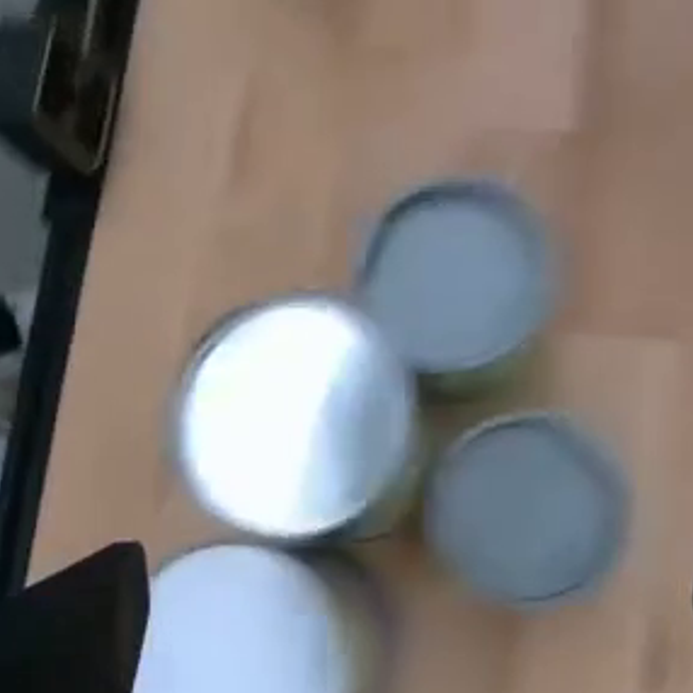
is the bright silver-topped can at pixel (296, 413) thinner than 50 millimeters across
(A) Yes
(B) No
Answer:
B
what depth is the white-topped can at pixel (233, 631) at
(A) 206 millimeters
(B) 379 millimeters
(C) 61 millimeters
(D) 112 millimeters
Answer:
A
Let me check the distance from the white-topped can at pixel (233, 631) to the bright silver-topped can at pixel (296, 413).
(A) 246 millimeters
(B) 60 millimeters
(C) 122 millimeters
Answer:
B
